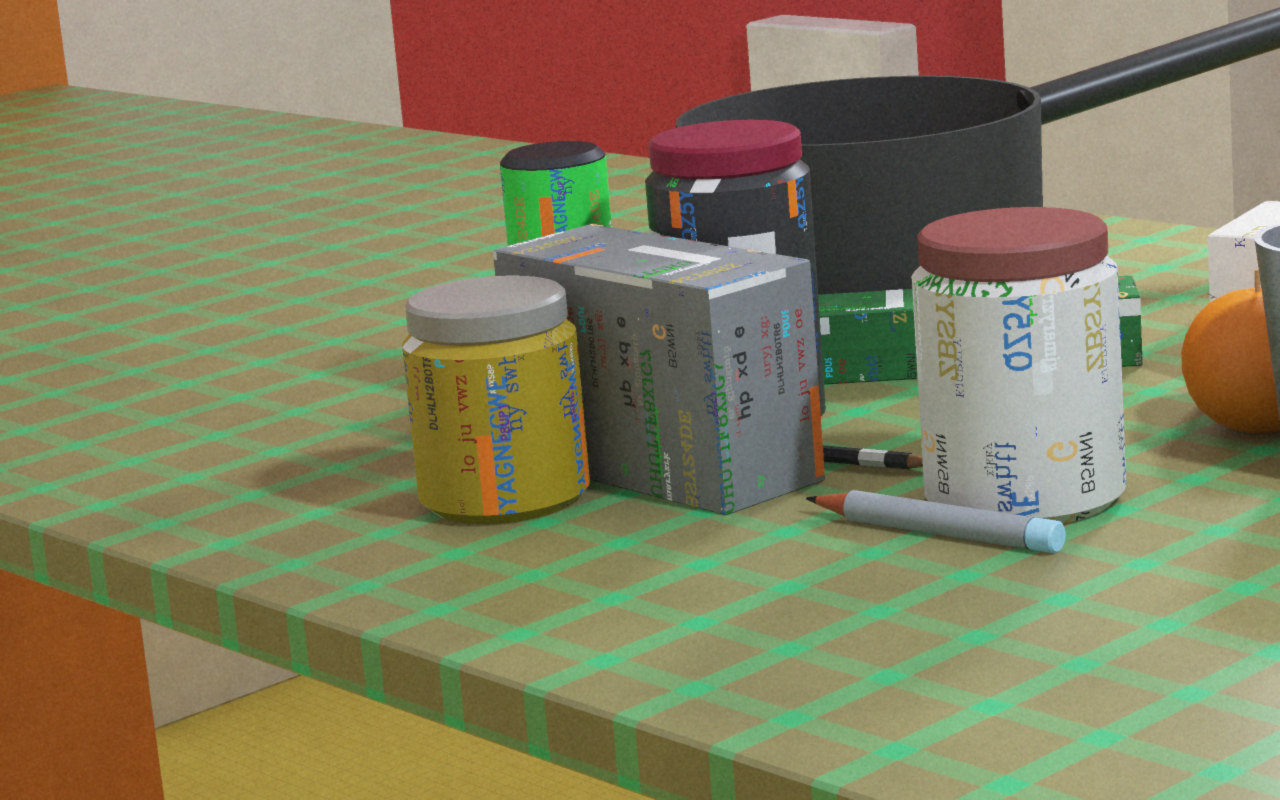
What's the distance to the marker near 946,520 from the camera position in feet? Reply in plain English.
The depth is 4.2ft.
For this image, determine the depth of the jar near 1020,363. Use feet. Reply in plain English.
I'd estimate 4.1ft.
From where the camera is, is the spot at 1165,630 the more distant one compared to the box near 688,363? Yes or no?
No.
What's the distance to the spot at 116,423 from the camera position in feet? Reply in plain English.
The camera is 5.2ft from the spot at 116,423.
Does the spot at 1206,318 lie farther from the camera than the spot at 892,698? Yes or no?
Yes.
